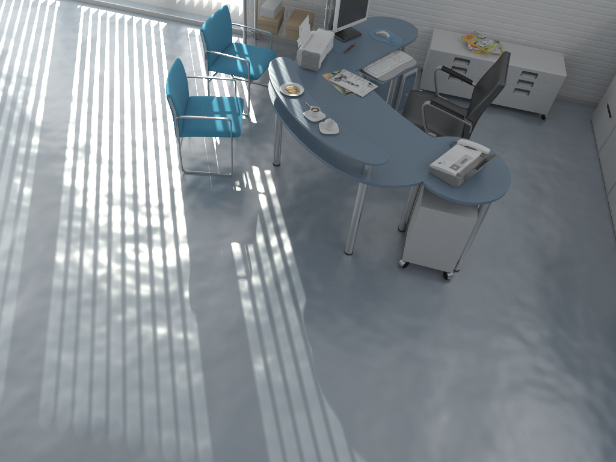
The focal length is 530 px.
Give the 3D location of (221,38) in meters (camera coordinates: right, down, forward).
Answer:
(-0.75, -1.68, 4.64)

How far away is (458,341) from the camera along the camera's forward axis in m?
3.38

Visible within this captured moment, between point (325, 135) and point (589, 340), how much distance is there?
2167 mm

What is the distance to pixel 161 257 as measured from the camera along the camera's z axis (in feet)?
11.9

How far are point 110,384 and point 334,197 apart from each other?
209cm

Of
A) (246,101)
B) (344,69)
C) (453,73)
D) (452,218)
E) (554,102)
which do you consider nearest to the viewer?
(452,218)

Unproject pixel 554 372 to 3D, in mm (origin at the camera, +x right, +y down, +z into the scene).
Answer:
(1522, 873, 3288)

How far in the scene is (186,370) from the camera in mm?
3090

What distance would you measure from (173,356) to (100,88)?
287 cm

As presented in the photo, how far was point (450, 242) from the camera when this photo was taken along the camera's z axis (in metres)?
3.46

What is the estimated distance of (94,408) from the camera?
114 inches

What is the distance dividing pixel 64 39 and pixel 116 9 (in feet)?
2.59

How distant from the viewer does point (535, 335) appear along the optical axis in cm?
346

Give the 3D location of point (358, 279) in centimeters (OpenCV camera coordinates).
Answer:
(35, 33, 364)

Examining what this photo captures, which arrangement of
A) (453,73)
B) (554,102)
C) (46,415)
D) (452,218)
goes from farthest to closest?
(554,102) → (453,73) → (452,218) → (46,415)

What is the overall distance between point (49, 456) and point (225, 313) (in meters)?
1.21

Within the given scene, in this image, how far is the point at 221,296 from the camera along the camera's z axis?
3453 millimetres

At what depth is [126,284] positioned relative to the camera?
345 centimetres

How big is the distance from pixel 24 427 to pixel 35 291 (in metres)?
0.89

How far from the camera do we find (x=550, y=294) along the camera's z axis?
3698 mm

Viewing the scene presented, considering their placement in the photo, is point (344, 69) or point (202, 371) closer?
point (202, 371)

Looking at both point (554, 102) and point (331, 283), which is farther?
point (554, 102)

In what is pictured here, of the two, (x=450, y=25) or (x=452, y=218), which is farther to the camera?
(x=450, y=25)
